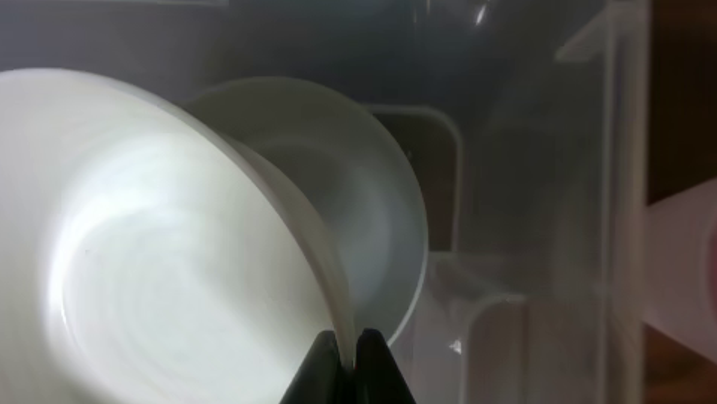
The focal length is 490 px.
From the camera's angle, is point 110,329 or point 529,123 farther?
point 529,123

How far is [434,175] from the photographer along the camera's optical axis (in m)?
0.23

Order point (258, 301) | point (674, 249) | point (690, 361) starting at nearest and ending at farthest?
point (258, 301), point (674, 249), point (690, 361)

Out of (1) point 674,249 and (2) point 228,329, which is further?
(1) point 674,249

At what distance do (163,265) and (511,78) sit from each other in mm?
181

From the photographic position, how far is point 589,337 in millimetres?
224

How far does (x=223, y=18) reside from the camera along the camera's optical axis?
246 millimetres

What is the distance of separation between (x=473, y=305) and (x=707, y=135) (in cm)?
13.5

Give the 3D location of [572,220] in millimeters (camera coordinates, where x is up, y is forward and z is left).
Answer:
(-9, 229, -100)

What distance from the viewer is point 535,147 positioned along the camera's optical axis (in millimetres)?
233

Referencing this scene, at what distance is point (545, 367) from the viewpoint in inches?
8.81

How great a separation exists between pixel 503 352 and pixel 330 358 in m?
0.17

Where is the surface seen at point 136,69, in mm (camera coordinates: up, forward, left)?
(68, 245, 114)

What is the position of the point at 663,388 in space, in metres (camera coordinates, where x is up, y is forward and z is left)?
(-0.083, 0.220, -0.136)

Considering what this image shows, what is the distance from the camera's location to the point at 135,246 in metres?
0.14

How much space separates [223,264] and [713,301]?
0.14m

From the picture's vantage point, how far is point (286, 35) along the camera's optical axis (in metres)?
0.24

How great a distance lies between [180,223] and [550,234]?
0.17 metres

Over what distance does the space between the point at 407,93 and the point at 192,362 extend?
158mm

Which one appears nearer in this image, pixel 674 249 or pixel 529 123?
pixel 674 249

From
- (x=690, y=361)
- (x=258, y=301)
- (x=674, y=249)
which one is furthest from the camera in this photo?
(x=690, y=361)

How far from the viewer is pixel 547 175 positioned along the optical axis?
23.2 cm

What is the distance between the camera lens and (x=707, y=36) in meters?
0.23
